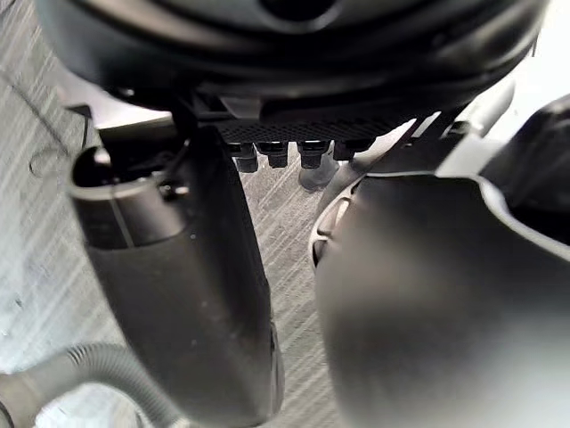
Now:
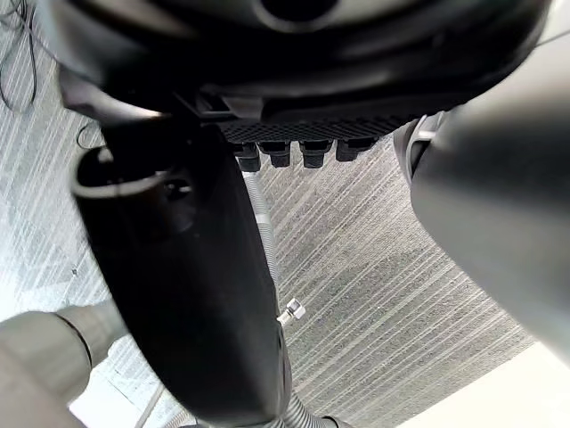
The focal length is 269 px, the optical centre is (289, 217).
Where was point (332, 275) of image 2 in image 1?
[296, 307]
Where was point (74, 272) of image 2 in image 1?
[19, 303]
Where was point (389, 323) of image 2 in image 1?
hidden
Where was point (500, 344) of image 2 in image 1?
hidden
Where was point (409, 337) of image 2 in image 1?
hidden
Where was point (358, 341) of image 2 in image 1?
[320, 374]
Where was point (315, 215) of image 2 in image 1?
[279, 248]
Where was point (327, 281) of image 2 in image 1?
[290, 314]
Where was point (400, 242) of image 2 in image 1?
hidden
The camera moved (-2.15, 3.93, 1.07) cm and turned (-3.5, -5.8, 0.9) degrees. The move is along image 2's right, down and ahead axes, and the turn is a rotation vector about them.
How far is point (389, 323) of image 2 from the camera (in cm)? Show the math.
Match in image 1: hidden, so can't triangulate
Depth: about 65.7 cm
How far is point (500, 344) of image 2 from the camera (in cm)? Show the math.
Match in image 1: hidden, so can't triangulate
Depth: about 61.1 cm
